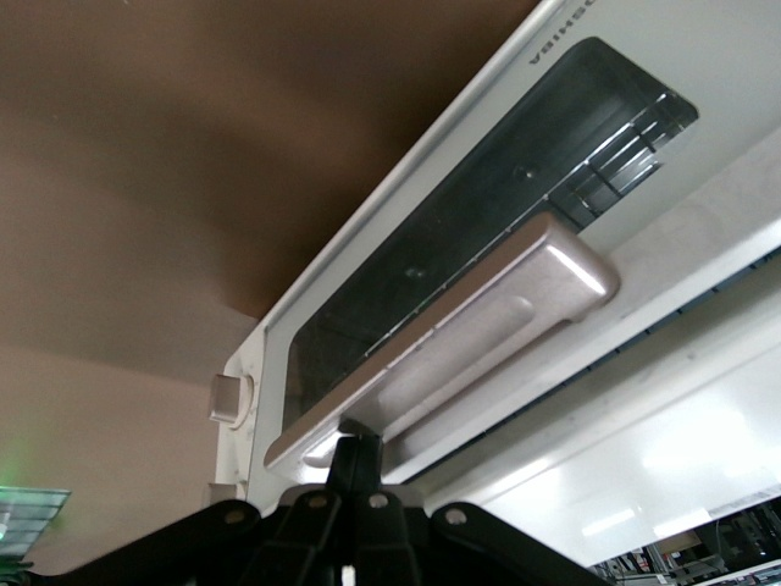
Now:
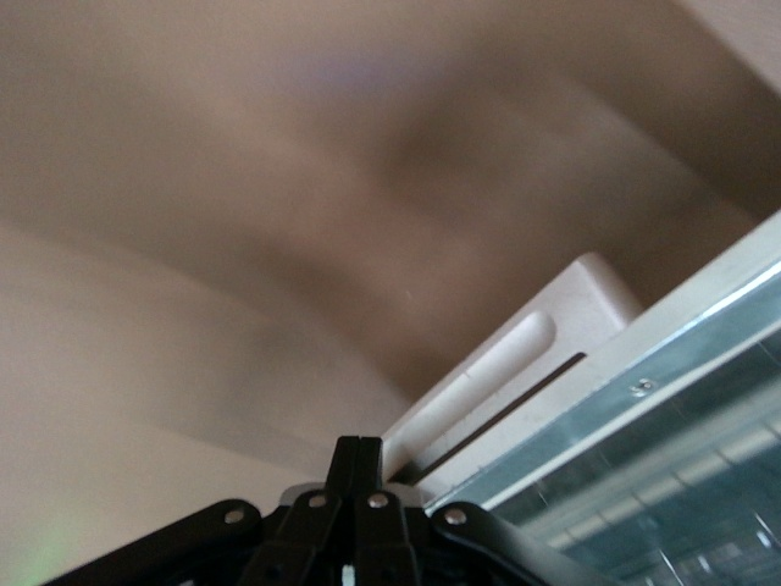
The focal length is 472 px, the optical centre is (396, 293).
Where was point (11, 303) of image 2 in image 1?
out of view
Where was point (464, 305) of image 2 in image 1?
[190, 24]
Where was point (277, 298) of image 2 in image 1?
out of view
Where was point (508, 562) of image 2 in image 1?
on the gripper
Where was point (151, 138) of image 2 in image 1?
out of view
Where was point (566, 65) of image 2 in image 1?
out of view
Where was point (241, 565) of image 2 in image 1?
on the gripper
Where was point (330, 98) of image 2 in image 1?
out of view
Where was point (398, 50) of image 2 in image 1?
out of view
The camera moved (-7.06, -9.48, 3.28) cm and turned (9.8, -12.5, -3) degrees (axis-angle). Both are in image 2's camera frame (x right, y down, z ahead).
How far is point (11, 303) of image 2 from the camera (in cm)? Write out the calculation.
In image 1: out of view, so can't triangulate
Depth by eye: about 21.4 cm
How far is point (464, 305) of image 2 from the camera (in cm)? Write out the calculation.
In image 1: (190, 24)
Lens distortion: small
Without the rotation = (190, 24) rotated by (-9.8, 12.5, 3) degrees = (324, 129)
Shift in y = 129 - 305 = -176 px
Pixels from centre = 129 - 293 = -164 px
Depth = (focal length * move down - pixels from centre * move ahead) / shift = (472 * (-9.48) - (-164) * 3.28) / (-176) = (-4474.56 - (-537.92)) / (-176) = -3936.64 / (-176) = 22.4 cm
